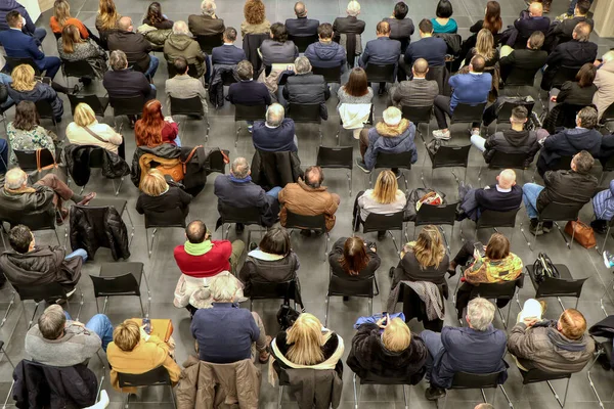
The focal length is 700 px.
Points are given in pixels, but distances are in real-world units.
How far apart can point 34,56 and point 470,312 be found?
7663mm

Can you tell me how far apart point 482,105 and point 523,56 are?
1.42 m

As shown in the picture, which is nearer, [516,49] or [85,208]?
[85,208]

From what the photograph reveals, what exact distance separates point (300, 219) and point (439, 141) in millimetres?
3151

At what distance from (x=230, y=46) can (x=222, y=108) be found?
0.99 m

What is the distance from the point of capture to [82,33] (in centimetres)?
1052

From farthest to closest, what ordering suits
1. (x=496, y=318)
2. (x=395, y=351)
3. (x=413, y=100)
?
(x=413, y=100), (x=496, y=318), (x=395, y=351)

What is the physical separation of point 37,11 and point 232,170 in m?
7.36

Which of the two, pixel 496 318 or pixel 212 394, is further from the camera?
pixel 496 318

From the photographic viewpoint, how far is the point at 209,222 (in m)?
8.52

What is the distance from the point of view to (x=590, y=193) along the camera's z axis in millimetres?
7836

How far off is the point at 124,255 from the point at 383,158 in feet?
10.7

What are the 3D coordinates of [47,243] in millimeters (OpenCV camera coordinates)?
(-3073, 467, 8258)

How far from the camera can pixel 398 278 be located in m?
6.92

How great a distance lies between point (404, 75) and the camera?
35.3 feet

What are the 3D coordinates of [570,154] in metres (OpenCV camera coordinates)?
(3.28, -0.62, 8.69)

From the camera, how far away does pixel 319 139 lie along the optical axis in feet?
32.4

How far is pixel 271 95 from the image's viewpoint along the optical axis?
960cm

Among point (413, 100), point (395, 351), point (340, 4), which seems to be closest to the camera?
point (395, 351)

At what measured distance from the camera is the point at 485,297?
6883 mm

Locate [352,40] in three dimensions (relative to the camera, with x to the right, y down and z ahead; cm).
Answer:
(71, -257, 1089)

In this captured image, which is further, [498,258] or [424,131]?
[424,131]

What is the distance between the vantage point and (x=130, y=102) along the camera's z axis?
9203mm
